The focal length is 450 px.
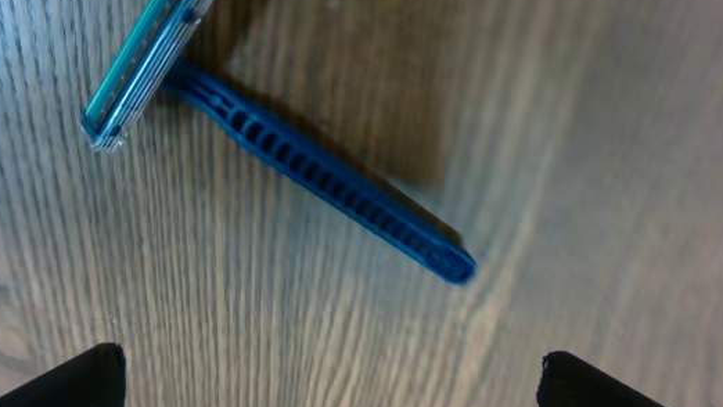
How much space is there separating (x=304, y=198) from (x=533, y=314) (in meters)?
0.097

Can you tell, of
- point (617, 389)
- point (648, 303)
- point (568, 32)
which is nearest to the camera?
point (617, 389)

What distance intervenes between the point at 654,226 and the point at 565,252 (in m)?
0.031

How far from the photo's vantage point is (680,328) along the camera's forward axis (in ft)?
0.599

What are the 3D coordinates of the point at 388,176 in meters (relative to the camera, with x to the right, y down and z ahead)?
(0.008, -0.008, 0.132)

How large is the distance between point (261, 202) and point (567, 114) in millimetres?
92

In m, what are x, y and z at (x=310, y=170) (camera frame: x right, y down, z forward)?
(-0.014, -0.009, 0.119)

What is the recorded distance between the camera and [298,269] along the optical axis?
14.1 cm

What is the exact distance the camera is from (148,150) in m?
0.116

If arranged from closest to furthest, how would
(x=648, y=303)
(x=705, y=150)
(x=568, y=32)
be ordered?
(x=568, y=32)
(x=705, y=150)
(x=648, y=303)

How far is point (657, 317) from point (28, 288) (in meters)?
0.220

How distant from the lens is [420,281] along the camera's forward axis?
0.150 m

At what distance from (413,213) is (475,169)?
2.3 cm

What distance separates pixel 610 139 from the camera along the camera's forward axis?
0.455 ft

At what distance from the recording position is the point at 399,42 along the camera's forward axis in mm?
116

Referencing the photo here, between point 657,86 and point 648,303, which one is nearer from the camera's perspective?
point 657,86

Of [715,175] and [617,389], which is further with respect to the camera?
[715,175]

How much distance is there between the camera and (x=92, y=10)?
0.329ft

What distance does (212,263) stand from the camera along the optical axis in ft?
0.441

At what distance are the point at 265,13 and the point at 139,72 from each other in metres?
0.034

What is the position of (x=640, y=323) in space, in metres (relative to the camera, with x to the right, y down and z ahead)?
(0.107, 0.046, 0.177)

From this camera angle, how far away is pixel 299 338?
0.153m

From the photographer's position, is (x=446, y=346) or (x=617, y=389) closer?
(x=617, y=389)
